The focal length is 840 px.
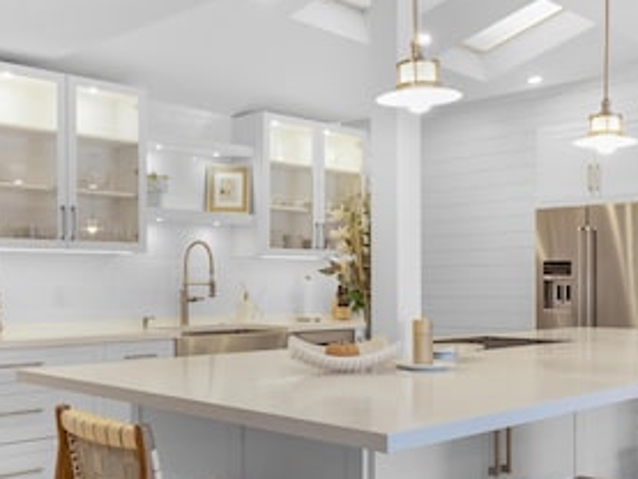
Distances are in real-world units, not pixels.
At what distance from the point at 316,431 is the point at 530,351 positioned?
164cm

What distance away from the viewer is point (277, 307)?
6.56 meters

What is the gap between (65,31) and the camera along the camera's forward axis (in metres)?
4.29

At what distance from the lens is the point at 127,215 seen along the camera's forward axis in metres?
5.25

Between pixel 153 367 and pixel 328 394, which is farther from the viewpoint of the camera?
pixel 153 367

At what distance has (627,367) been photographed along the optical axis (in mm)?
2398

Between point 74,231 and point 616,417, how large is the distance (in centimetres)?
332

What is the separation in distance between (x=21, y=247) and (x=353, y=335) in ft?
6.62

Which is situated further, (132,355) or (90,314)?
(90,314)

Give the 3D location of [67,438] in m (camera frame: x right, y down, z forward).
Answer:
(-0.56, 0.45, 1.86)

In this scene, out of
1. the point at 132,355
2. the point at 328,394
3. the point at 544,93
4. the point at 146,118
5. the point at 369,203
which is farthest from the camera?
the point at 544,93

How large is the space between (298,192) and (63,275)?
188 cm

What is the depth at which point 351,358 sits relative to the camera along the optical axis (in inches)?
90.0

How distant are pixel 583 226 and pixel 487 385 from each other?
4.07m

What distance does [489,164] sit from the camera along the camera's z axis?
21.9 ft

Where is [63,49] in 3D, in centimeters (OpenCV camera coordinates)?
(-137, -101, 460)

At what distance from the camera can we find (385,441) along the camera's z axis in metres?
1.42

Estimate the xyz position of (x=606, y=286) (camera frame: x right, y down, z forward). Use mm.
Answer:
(1950, 327, 5694)

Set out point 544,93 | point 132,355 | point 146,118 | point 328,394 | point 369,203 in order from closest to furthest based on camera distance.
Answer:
point 328,394 → point 369,203 → point 132,355 → point 146,118 → point 544,93

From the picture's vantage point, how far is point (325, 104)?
20.3 ft

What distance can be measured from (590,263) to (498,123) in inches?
57.1

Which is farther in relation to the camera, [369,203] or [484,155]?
[484,155]

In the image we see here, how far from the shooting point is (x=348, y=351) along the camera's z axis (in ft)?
7.77
